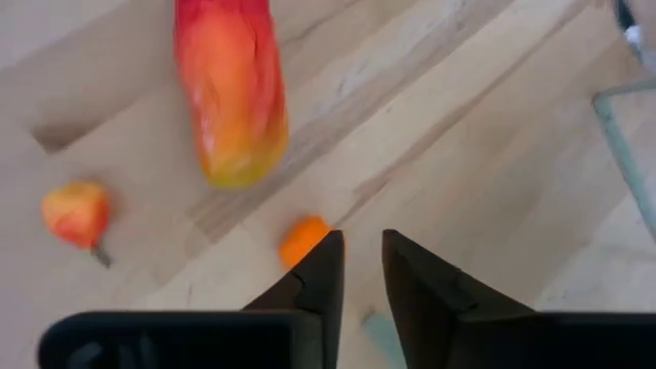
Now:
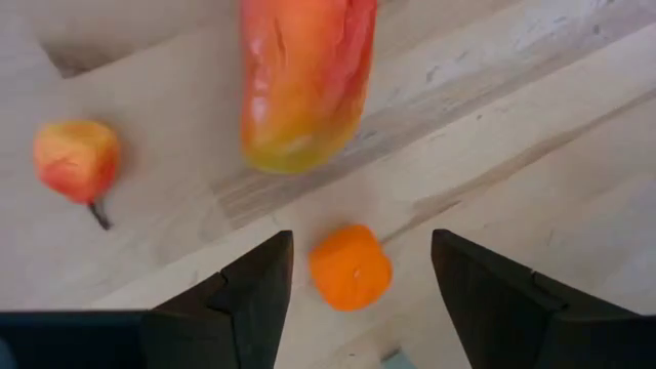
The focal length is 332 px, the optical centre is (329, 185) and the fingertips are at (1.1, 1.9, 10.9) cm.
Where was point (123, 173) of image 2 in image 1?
[114, 218]
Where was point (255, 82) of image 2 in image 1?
[202, 124]
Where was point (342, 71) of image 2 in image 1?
[264, 100]
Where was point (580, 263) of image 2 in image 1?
[504, 208]
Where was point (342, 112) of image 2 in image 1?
[272, 130]
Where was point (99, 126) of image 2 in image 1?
[90, 185]
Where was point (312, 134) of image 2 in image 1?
[250, 153]
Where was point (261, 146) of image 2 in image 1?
[216, 171]
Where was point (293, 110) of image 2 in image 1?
[234, 138]
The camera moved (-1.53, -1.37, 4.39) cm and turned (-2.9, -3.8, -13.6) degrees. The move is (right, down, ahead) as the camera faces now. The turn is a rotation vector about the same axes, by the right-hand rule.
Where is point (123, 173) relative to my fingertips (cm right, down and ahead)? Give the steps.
In image 1: (114, 218)
Lens distortion: small
Without the rotation = (114, 218) rotated by (2.9, 3.8, 13.6) degrees = (144, 153)
Parallax in x = 144 - 123 = 21 px
Pixels from centre = 144 - 329 = -185 px
Depth = (focal length * move right - pixels from centre * move ahead) / parallax = (332 * (-1.53) - (-185) * 4.39) / 21 = (-507.96 - (-812.15)) / 21 = 304.19 / 21 = 14.5 cm
Right of the camera = (x - centre x) * depth / focal length = (123 - 329) * 14.5 / 332 = -9.0 cm
Down from the camera = (y - centre y) * depth / focal length = (173 - 185) * 14.5 / 332 = -0.5 cm
Offset = (right, down, depth) - fingertips = (-9.0, -0.5, 14.5) - (1.1, 1.9, 10.9) = (-10.1, -2.4, 3.6) cm
Would the fingertips close on that exact spot? no
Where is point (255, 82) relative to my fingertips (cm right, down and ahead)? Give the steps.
In image 1: (202, 124)
Lens distortion: small, but the shift is too small to rely on once the turn is undone
Depth ~ 12.1 cm
Right of the camera = (x - centre x) * depth / focal length = (255 - 329) * 12.1 / 332 = -2.7 cm
Down from the camera = (y - centre y) * depth / focal length = (82 - 185) * 12.1 / 332 = -3.8 cm
Offset = (right, down, depth) - fingertips = (-2.7, -3.8, 12.1) - (1.1, 1.9, 10.9) = (-3.8, -5.7, 1.2) cm
Would the fingertips close on that exact spot? no
